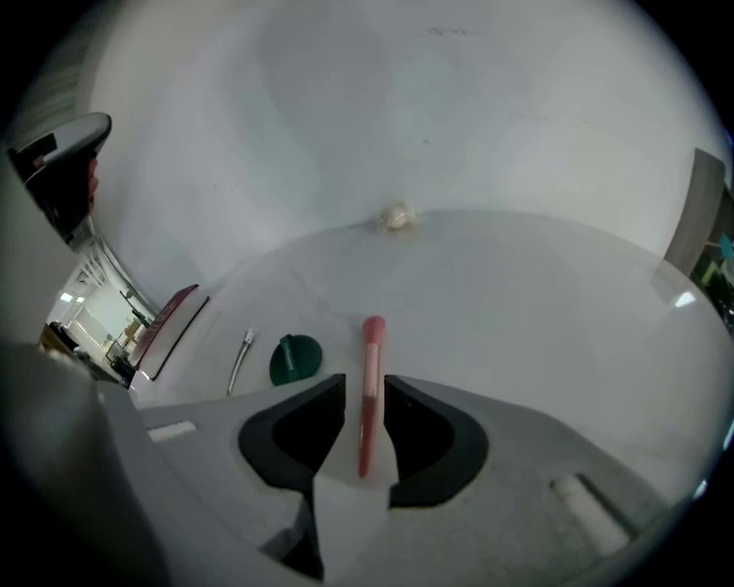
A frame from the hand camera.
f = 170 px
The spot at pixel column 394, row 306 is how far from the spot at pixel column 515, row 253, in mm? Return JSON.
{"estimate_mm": 173}
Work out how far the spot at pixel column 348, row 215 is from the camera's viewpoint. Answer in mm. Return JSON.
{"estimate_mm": 337}
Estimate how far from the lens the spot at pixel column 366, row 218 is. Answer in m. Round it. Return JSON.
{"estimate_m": 0.33}
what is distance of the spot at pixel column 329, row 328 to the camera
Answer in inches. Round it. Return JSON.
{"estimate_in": 7}
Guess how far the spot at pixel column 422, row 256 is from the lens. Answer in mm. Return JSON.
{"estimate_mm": 223}
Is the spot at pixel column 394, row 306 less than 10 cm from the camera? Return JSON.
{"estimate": false}
